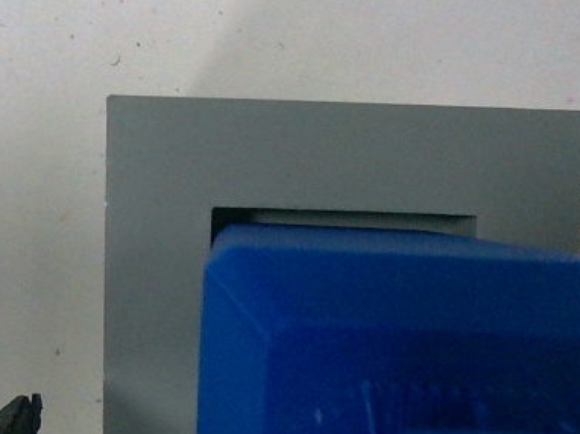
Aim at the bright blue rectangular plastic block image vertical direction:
up
